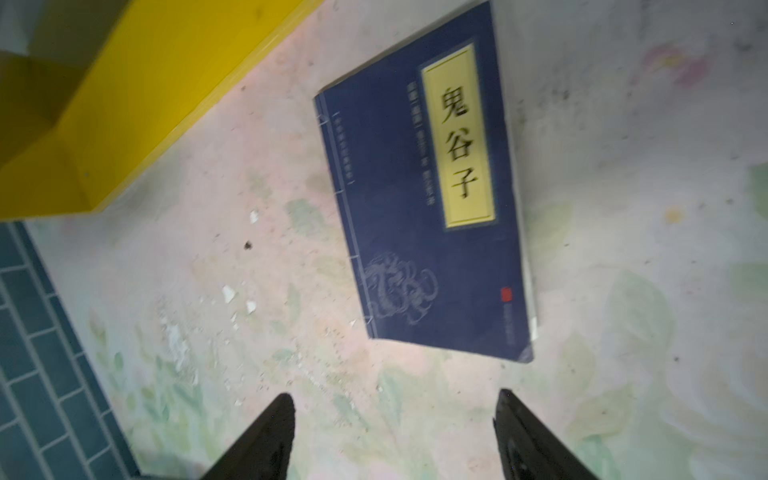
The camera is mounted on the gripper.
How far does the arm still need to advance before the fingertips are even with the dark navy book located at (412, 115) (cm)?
13.1 cm
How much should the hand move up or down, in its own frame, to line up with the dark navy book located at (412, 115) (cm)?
8.1 cm up
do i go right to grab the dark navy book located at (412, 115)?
yes
